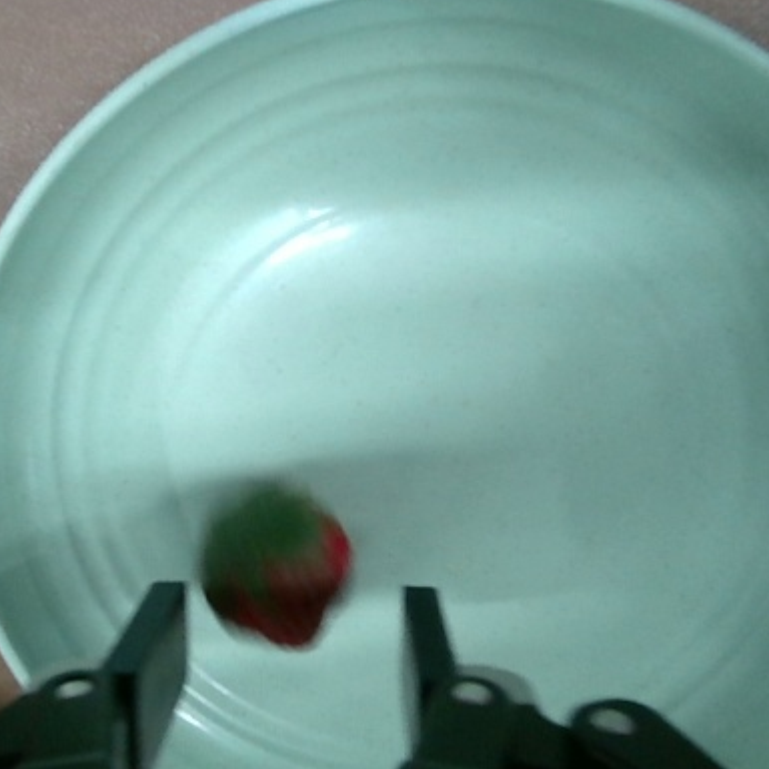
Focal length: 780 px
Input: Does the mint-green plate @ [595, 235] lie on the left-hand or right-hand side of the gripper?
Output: right
